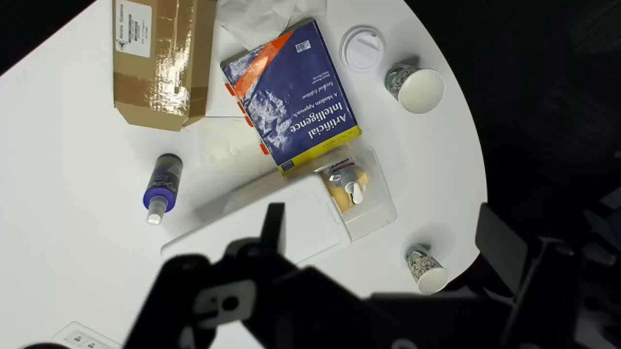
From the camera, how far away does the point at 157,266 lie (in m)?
0.829

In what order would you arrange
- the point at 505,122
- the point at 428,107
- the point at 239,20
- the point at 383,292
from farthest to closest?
the point at 505,122
the point at 383,292
the point at 428,107
the point at 239,20

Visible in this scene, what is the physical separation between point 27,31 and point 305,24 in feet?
3.661

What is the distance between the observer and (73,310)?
0.836m

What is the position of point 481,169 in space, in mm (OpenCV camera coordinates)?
(411, -17, 873)

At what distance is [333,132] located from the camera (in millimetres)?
706

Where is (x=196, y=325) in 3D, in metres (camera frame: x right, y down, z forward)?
(-0.030, 0.038, 0.091)

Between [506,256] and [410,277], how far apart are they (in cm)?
93.0

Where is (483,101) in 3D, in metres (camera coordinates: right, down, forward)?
(0.823, -0.361, 1.719)

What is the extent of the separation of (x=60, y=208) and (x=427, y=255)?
0.830m

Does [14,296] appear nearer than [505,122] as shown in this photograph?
Yes

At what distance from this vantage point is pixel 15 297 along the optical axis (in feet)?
2.575

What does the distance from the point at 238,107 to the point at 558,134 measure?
189.2 cm

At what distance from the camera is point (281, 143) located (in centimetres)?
69.1

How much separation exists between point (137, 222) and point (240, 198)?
0.771 ft

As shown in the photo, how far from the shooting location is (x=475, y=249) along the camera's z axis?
1.006m

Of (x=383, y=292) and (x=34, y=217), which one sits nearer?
(x=34, y=217)

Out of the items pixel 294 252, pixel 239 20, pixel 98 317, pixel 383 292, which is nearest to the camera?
pixel 239 20

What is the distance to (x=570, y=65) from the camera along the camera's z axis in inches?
67.42

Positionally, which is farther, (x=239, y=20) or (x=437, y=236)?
(x=437, y=236)

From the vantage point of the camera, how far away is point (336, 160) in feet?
2.258

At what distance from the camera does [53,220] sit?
722 millimetres

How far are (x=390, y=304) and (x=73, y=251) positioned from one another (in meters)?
0.866
